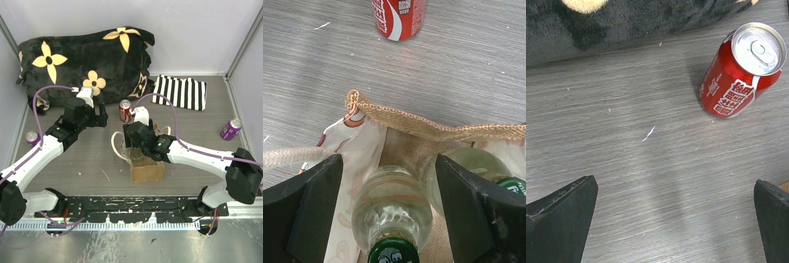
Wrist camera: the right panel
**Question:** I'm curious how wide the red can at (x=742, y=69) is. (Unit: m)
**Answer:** 0.058 m.

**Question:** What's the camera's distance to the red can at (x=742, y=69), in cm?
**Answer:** 24.8 cm.

